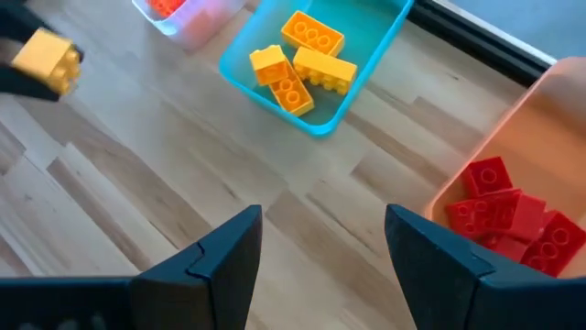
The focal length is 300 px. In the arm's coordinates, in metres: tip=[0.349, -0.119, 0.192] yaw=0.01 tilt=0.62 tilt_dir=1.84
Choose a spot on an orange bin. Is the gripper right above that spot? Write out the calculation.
Orange bin: at (530, 119)
Where the gripper would land: (344, 231)
Offset right in the picture ≈ 0.190 m
Offset up in the picture ≈ 0.109 m
Picture right, in the arm's axes = (cos(yaw), sin(yaw)) = (cos(0.01), sin(0.01)) = (1.000, 0.010)
Picture up, in the arm's axes = (-sin(yaw), cos(yaw)) = (-0.010, 1.000)
Move = offset right × picture right + offset up × picture up = 0.190 × (1.000, 0.010) + 0.109 × (-0.010, 1.000) = (0.189, 0.111) m
New position = tip + move = (0.349, -0.119) + (0.189, 0.111) = (0.538, -0.008) m
Distance to move = √(0.189² + 0.111²) = 0.219 m
Lined up (within 0.02 m)? 0.219 ≥ 0.02, so no
